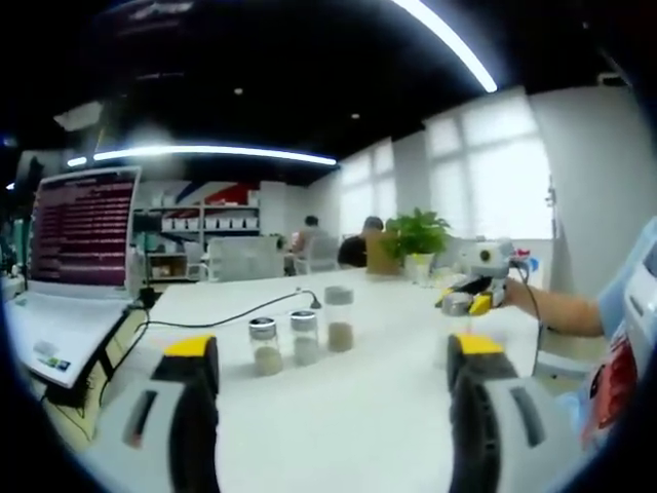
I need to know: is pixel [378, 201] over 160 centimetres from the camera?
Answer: Yes
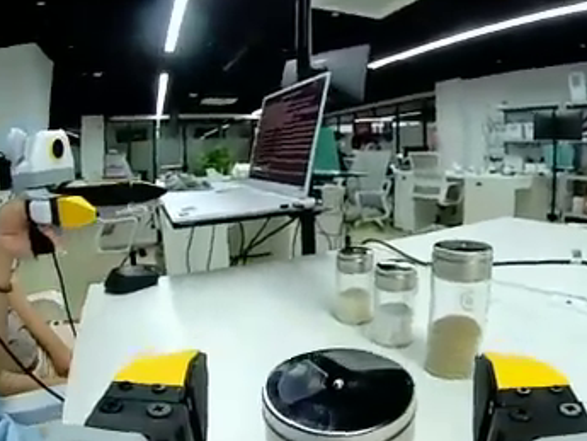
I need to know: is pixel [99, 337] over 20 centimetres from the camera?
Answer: Yes
